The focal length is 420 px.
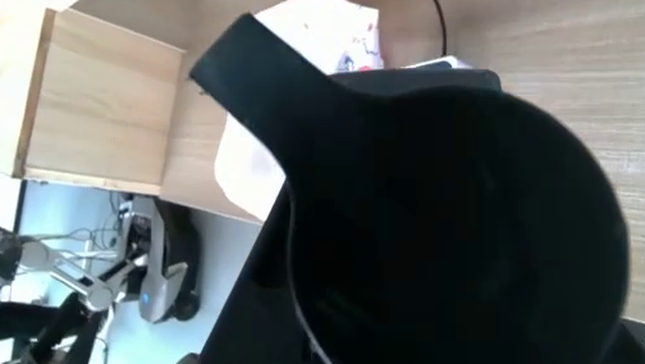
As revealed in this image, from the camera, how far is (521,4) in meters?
0.421

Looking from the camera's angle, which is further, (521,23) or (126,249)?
(126,249)

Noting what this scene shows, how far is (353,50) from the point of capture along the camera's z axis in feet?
1.731

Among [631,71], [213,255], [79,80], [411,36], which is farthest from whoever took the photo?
[213,255]

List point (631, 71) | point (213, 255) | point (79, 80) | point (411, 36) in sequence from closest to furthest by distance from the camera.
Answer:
point (631, 71) < point (411, 36) < point (79, 80) < point (213, 255)

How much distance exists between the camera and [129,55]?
34.86 inches

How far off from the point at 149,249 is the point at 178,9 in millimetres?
1484

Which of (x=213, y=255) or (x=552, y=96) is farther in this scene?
(x=213, y=255)

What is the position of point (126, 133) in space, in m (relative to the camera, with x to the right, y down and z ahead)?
(-0.406, -0.100, 0.900)

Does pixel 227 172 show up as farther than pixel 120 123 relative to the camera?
No

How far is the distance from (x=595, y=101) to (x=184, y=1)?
2.788 feet

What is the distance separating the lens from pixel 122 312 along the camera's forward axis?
2620 millimetres

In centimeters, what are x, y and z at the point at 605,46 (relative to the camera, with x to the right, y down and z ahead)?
(25.6, -12.2, 35.7)

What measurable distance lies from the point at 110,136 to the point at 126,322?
206.5 centimetres

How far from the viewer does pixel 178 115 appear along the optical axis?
0.951m

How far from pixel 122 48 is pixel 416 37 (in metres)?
0.641

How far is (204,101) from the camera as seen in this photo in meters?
0.879

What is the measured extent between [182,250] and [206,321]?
350 mm

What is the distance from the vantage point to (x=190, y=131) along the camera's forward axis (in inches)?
35.55

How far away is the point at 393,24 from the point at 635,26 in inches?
10.97

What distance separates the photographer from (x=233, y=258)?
1.960 metres

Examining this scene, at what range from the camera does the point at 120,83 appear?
88.2 cm

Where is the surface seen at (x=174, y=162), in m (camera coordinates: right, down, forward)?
(-0.319, -0.043, 0.936)
